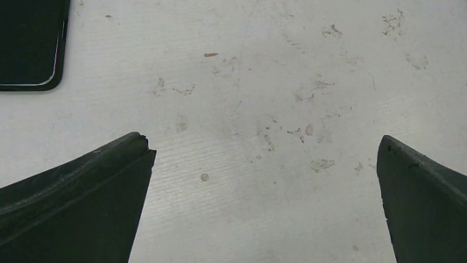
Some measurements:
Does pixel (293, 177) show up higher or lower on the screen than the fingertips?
lower
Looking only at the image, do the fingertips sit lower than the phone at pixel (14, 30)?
yes
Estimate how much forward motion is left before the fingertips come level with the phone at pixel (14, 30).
around 0.155 metres
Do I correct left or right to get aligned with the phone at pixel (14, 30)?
left
